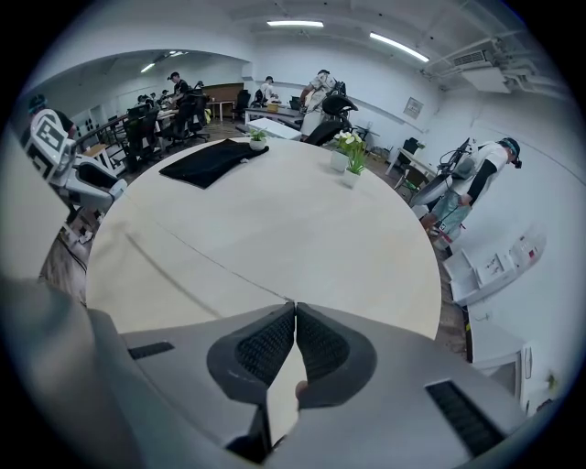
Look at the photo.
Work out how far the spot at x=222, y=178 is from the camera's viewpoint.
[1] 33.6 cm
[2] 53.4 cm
1
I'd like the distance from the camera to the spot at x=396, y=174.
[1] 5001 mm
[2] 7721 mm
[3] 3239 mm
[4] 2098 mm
3
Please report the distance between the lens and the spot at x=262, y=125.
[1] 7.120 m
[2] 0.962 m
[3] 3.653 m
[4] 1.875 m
2
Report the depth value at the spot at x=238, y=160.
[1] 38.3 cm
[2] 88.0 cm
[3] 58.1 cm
1
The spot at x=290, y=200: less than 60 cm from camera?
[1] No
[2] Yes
2
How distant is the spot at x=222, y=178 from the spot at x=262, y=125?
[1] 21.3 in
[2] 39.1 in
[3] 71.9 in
2
